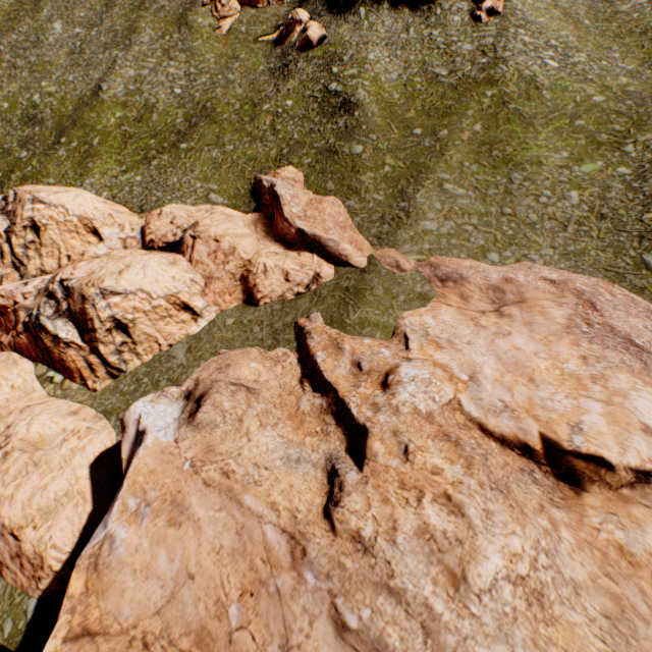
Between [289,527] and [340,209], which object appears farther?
[340,209]

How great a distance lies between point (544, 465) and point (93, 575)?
21045 mm

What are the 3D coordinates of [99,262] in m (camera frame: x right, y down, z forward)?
(-19.12, -5.37, 27.50)

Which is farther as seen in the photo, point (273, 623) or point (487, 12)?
point (487, 12)

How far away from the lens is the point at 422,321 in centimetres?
2241

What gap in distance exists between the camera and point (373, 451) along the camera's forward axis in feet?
50.9

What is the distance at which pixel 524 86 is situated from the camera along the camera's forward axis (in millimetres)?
34531

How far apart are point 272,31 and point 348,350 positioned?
59.4 meters

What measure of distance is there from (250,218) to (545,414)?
3003 centimetres

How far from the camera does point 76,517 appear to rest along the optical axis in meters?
20.2

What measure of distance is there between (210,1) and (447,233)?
63.2 meters

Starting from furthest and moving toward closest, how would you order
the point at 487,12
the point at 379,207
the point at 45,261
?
the point at 487,12, the point at 45,261, the point at 379,207

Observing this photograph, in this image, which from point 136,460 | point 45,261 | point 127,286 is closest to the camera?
point 136,460

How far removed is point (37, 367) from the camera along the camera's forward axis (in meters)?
27.2

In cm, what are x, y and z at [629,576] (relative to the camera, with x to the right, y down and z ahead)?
(1185, 978, 1274)

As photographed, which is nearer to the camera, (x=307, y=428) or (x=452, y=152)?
(x=307, y=428)

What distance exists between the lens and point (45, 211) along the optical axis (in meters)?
32.3

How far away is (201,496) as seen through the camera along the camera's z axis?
14766 millimetres

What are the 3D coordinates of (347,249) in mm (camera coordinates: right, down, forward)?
(1821, -6396, 27109)

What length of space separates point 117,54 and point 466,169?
201ft

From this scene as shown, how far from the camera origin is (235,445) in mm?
16219

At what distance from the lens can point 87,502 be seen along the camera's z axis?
68.6ft

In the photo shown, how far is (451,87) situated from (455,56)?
588 cm
